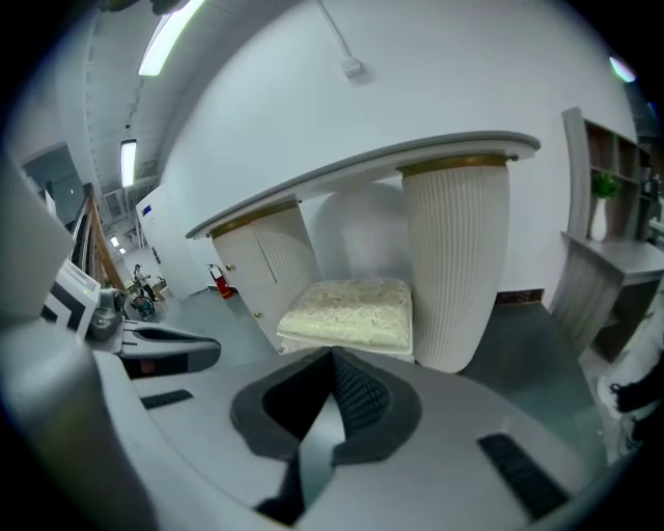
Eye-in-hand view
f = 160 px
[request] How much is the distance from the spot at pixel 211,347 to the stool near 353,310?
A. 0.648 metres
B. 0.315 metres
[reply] B. 0.315 metres
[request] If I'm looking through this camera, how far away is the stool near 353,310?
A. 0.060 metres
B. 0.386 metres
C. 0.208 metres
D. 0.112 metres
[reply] B. 0.386 metres
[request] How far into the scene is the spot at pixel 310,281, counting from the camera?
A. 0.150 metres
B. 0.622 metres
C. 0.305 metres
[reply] B. 0.622 metres
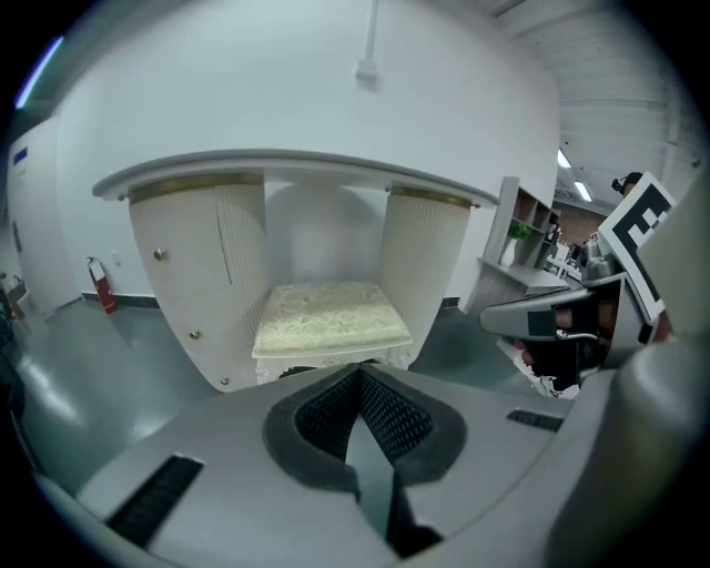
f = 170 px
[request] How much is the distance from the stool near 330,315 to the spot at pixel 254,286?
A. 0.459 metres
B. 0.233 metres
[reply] B. 0.233 metres
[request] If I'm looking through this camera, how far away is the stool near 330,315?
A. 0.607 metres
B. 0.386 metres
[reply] B. 0.386 metres
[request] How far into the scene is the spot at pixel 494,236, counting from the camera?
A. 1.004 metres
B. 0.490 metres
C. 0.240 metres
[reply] A. 1.004 metres
